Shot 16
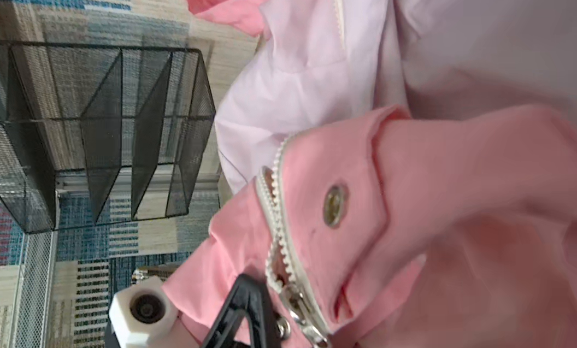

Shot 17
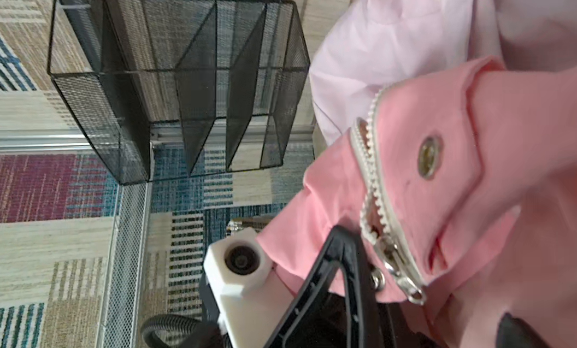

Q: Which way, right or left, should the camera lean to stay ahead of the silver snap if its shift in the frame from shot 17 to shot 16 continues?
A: Left
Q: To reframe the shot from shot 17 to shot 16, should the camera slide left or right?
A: Right
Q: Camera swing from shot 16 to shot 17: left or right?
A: Left
